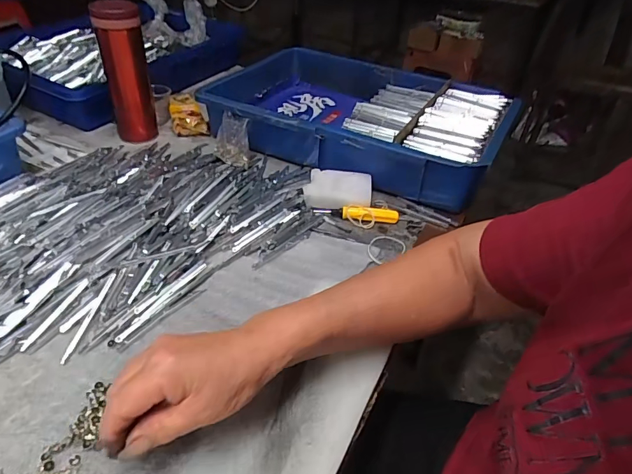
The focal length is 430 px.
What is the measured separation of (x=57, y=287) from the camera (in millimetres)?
397

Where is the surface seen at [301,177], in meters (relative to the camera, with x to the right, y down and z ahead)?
(-0.020, -0.081, 0.588)

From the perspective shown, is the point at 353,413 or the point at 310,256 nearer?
the point at 353,413

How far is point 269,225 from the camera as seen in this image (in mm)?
492

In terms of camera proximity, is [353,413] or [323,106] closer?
[353,413]

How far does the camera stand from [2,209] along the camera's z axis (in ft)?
1.542

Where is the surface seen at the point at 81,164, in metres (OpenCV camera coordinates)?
(-0.302, -0.093, 0.558)

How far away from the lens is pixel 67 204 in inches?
18.39

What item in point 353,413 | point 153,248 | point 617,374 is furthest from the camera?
point 153,248

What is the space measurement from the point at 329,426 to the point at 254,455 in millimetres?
58

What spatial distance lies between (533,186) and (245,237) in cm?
139.0

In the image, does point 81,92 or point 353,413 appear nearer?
point 353,413

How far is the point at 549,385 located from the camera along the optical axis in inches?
9.98

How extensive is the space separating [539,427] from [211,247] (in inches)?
13.39

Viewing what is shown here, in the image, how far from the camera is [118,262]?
42.1 cm

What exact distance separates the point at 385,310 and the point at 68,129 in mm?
584

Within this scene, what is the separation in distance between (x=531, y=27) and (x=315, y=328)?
1.644 metres

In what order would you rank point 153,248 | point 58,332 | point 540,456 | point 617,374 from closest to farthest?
point 617,374 < point 540,456 < point 58,332 < point 153,248

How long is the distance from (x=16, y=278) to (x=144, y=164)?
0.733ft

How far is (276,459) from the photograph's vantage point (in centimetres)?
30.4

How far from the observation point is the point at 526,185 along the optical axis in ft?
5.096

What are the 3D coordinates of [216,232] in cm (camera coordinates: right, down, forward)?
(-11.0, -0.5, 47.9)

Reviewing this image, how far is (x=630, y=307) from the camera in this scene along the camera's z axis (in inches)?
8.64
